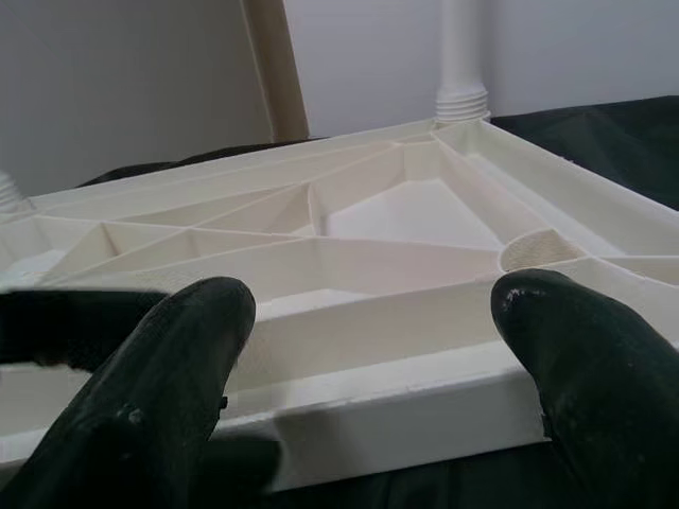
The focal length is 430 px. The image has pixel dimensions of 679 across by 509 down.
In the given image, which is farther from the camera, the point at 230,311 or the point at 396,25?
the point at 396,25

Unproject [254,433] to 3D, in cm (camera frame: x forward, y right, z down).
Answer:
(12.4, -2.4, 5.4)

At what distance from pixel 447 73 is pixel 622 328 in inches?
17.01

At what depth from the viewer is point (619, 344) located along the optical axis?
0.066 metres

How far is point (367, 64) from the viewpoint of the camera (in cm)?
51.3

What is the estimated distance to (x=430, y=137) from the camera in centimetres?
34.4

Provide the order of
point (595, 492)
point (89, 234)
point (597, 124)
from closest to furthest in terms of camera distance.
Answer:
point (595, 492) → point (89, 234) → point (597, 124)

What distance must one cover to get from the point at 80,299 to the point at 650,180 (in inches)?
12.65

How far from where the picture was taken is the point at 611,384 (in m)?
0.065

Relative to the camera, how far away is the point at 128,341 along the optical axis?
0.069m

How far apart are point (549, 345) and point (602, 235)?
0.147m

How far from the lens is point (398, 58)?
1.625ft

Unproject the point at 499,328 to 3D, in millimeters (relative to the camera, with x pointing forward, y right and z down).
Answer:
(101, 38, 19)

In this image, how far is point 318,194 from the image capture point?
0.314 meters

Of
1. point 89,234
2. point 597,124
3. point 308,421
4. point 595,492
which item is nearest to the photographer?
point 595,492

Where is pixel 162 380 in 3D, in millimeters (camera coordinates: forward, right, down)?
(63, -26, 19)

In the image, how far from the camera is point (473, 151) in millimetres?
351

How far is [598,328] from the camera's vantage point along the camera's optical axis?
69 mm

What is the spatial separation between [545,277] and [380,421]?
0.064 m

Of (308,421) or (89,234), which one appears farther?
(89,234)

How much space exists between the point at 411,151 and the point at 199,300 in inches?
10.93

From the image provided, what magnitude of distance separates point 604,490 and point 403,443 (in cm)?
6.9

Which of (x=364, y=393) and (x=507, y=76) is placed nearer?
(x=364, y=393)
